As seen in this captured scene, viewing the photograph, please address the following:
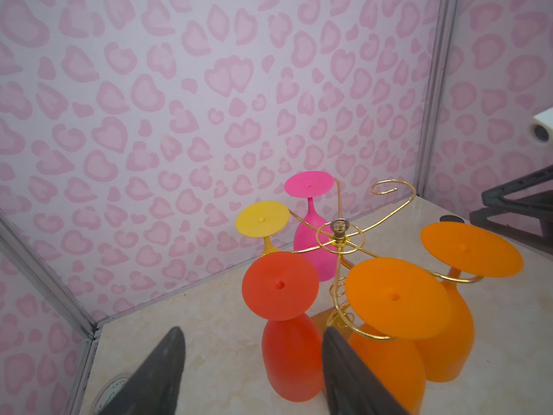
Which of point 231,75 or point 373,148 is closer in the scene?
point 231,75

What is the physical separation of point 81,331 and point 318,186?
0.775 metres

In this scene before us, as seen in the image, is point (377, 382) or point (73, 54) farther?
point (73, 54)

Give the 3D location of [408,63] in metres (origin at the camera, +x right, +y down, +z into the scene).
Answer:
(0.371, -0.385, 0.712)

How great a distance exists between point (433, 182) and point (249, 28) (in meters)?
0.773

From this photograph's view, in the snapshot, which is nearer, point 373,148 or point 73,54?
point 73,54

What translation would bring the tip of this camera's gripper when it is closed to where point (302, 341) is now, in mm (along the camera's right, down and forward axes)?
(40, 90, 172)

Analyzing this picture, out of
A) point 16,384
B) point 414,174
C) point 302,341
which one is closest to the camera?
point 302,341

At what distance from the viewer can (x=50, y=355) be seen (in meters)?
0.509

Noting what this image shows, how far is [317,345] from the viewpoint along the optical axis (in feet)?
0.923

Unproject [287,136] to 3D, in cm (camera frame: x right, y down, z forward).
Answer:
(2.6, -18.8, 66.4)

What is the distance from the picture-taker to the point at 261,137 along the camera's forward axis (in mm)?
635

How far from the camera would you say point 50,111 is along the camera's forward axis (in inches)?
17.03

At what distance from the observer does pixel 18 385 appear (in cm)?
42.0

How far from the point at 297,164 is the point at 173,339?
657 mm

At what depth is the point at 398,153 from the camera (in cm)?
84.0

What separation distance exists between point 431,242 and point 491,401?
1.169 feet

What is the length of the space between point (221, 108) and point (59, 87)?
1.101 ft

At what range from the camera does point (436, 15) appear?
0.681 meters

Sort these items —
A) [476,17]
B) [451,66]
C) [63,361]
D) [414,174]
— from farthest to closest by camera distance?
[414,174] → [451,66] → [476,17] → [63,361]

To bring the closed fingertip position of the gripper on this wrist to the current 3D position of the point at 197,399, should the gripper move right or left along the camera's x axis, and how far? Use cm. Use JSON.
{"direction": "left", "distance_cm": 15.0}

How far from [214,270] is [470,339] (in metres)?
0.629

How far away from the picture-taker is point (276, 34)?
55.3 cm

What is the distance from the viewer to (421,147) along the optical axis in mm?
854

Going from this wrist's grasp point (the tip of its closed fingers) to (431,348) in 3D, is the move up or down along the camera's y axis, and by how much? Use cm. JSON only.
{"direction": "down", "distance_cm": 9.5}

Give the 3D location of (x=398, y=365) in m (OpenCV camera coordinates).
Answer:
(0.116, 0.143, 0.240)

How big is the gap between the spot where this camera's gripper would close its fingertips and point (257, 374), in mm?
479
